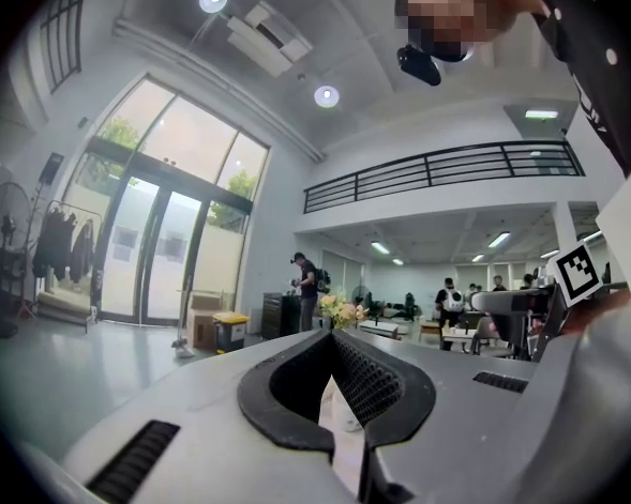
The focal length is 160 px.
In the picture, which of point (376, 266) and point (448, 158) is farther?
point (376, 266)

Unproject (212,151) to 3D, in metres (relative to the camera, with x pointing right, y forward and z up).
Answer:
(-2.136, 2.723, 2.046)

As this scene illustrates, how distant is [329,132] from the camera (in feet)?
13.134

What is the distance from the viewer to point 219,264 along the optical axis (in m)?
2.889

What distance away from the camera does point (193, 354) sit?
1571 mm

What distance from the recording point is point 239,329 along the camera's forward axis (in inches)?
75.58

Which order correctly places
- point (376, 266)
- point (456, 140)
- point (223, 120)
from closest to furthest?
point (456, 140)
point (223, 120)
point (376, 266)

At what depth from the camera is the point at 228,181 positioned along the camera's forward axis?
9.996ft

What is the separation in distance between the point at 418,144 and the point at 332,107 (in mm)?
2526

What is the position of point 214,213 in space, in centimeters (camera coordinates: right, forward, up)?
(-195.8, 285.2, 73.9)

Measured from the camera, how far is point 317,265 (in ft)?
15.224

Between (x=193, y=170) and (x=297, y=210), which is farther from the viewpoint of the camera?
(x=297, y=210)

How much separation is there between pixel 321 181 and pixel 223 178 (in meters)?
2.374

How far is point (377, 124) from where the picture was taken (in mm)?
3098

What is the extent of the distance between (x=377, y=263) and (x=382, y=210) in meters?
4.355

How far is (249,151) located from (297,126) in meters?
1.564

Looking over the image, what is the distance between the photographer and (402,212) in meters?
2.412

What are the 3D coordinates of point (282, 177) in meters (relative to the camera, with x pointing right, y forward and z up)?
(-0.833, 3.757, 1.845)

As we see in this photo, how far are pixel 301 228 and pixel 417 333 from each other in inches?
174.97

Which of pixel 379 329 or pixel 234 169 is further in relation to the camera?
pixel 234 169

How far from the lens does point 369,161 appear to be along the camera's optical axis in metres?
3.222

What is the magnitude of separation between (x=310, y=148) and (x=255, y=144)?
1.421 m

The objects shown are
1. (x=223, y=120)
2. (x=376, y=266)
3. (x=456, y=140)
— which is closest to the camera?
(x=456, y=140)
